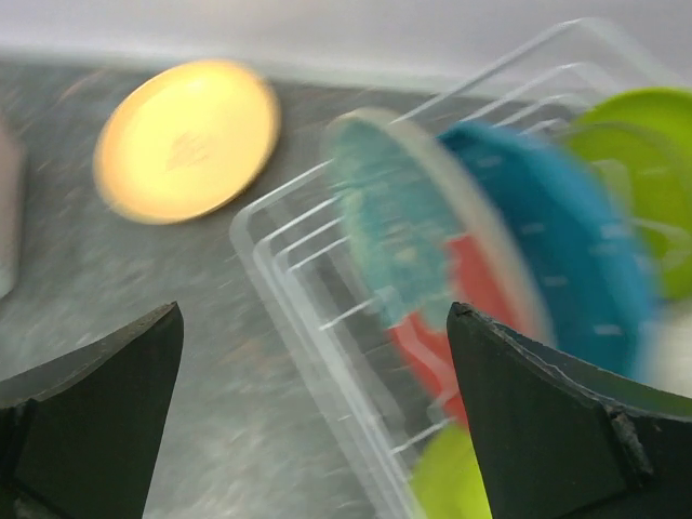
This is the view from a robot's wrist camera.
**hey which is further back, the lime-green plate at (686, 184) or the surface at (128, 319)**
the surface at (128, 319)

**What depth would a depth sensor at the camera report for the blue plate at (556, 238), in cm?**
24.4 centimetres

**is the camera less than 20 centimetres away from the red plate at (394, 227)
Write 1 for yes and 0 for no.**
0

**Compute the depth of the surface at (37, 360) in camera coordinates. I need it in cm.**
44.2 centimetres

**Compare the depth of the surface at (398, 242) and the surface at (579, 277); which is closer to the camera?**
the surface at (579, 277)

**So how far away from us is the surface at (595, 440) in this picture, in cm?**
7.3 centimetres

**How far into the scene is the surface at (178, 127), counting from the camera, in cm?**
51.5 centimetres

